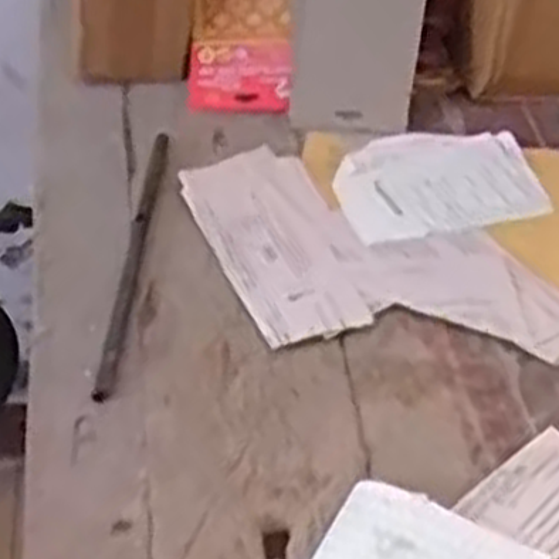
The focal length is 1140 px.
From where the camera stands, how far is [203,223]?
2.821 ft

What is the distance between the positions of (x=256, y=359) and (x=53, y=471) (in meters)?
0.16

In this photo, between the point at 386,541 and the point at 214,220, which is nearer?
the point at 386,541

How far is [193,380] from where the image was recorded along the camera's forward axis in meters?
0.76

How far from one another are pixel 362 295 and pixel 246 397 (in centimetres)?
11.5

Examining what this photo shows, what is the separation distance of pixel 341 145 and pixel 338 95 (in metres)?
0.04

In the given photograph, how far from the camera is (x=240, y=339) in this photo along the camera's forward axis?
30.71 inches

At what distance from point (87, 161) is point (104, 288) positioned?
0.15 m

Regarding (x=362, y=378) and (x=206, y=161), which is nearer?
(x=362, y=378)

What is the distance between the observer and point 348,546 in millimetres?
645

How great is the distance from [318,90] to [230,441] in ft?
1.15

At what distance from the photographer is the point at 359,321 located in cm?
78.4

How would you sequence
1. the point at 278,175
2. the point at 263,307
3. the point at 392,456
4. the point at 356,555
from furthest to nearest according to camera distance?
the point at 278,175, the point at 263,307, the point at 392,456, the point at 356,555

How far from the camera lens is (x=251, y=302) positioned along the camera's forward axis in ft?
2.62

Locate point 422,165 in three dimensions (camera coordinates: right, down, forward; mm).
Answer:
(112, -90, 911)

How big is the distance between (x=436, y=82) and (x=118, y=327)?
38.1 cm

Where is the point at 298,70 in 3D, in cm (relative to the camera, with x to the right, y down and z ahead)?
(1.5, -17.2, 94.7)

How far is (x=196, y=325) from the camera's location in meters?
0.79

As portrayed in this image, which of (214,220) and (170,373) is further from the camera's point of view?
(214,220)

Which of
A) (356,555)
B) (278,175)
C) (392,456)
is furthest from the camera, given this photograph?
(278,175)

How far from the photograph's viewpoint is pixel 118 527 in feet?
2.19

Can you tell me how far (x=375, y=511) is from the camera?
0.66 m

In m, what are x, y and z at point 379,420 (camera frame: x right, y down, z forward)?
(0.064, 0.091, 0.737)
